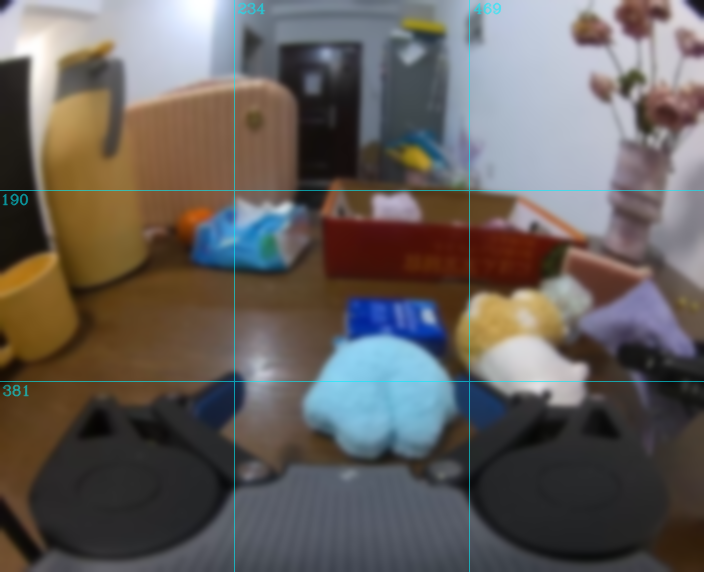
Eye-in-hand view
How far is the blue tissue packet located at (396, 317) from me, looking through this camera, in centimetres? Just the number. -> 25.2
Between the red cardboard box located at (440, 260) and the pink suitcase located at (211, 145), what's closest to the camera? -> red cardboard box
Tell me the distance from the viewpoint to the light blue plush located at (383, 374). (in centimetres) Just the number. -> 18.5
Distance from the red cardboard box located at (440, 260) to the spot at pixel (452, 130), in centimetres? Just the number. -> 251.8
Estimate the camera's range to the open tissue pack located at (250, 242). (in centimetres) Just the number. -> 36.1
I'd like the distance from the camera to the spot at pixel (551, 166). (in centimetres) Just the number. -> 108.3
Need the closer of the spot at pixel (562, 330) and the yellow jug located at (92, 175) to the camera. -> spot at pixel (562, 330)
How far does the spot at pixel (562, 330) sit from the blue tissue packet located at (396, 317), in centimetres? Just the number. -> 13.9
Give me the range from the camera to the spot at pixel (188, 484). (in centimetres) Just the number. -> 5.0
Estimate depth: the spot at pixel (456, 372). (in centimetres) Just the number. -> 23.5
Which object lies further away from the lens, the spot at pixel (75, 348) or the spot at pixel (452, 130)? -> spot at pixel (452, 130)
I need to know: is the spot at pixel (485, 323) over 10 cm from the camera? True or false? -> true
